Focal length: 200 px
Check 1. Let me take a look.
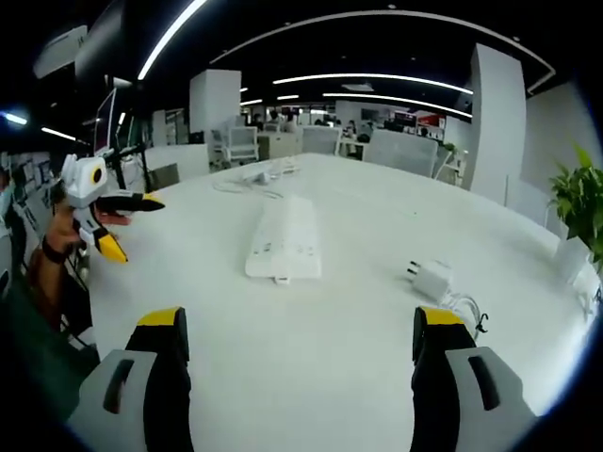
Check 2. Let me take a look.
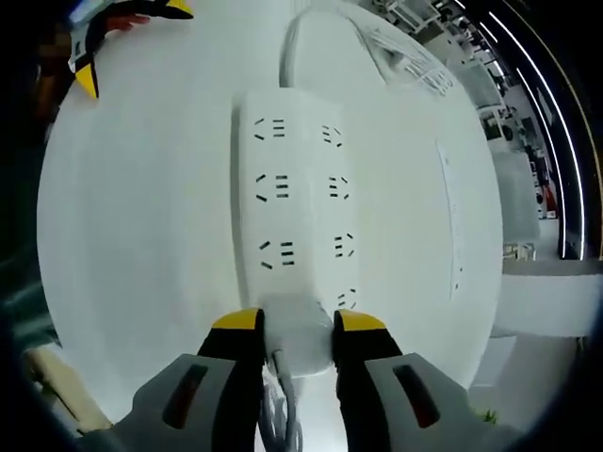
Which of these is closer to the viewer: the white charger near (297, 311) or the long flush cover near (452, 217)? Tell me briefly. The white charger, by the look of it.
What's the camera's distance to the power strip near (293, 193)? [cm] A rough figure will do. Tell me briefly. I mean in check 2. Close to 14 cm.
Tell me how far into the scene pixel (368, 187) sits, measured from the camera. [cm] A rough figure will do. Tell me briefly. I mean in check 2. 20 cm, roughly.
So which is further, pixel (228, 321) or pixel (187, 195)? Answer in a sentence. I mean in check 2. Pixel (187, 195) is more distant.
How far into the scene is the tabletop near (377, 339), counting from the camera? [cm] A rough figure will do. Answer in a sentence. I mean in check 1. The depth is 16 cm.
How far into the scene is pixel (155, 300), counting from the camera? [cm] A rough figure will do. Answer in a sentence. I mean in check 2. Its depth is about 12 cm.
